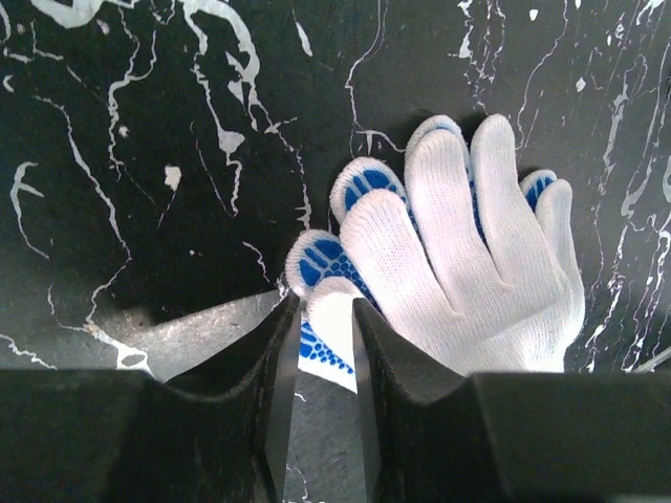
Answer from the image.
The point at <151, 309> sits 139 millimeters from the camera.
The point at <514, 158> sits 178 millimeters from the camera.
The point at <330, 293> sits 156 millimeters from the camera.
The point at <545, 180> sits 196 millimeters from the camera.
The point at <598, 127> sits 210 millimeters from the camera.
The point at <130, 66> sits 111 millimeters from the camera.
